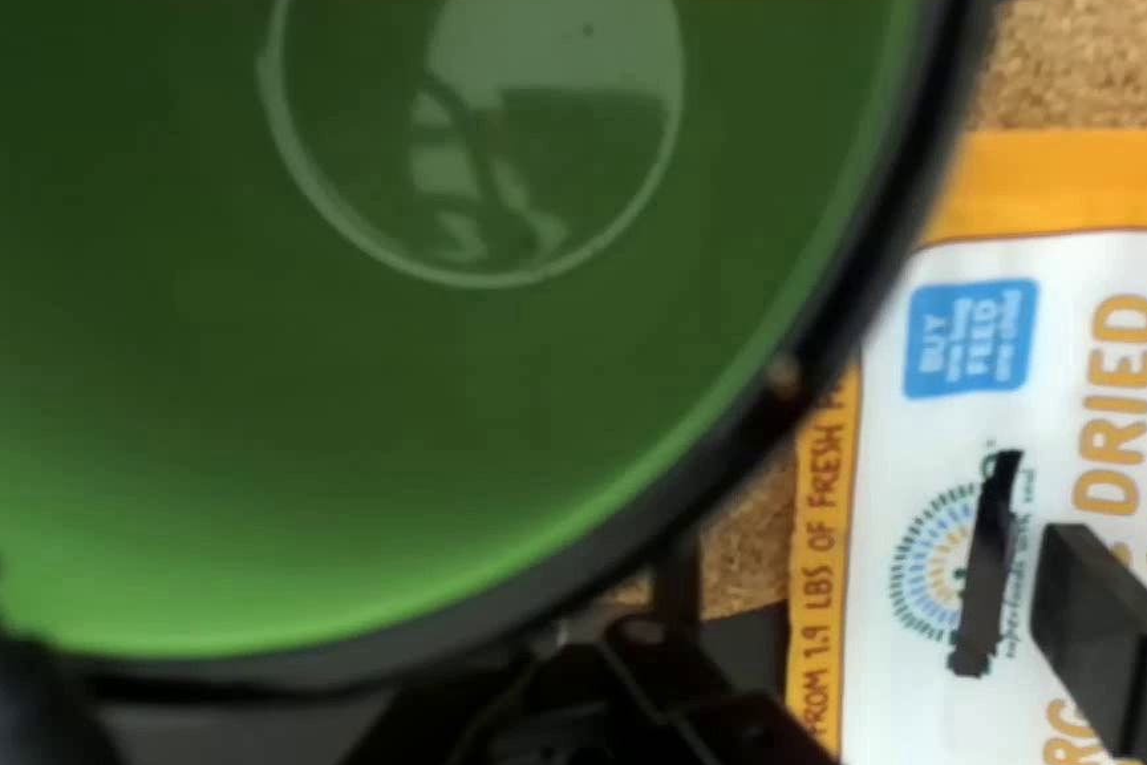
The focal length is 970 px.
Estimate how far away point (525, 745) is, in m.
0.11
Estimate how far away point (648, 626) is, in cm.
12.4
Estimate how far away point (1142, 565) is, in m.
0.17
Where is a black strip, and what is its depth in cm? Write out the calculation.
Position in the image: (985, 579)
Edge pixels: (968, 677), (1012, 449)
Size in pixels = √((1012 - 968)² + (677 - 449)²) = 232 px
True size ≈ 4.2 cm
Depth = focal length · true size / size in pixels = 970 · 4.2 / 232 = 17.6 cm
